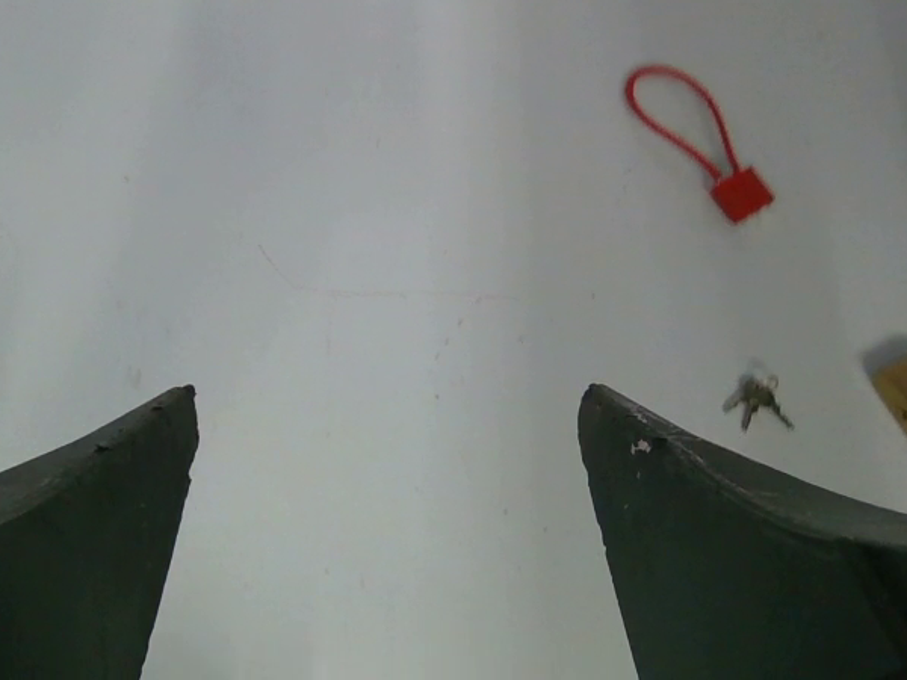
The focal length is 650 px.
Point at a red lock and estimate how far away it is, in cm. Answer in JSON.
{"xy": [742, 195], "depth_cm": 44.3}
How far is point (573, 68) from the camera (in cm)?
48.0
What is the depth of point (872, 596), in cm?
5.8
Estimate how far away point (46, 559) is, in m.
0.085
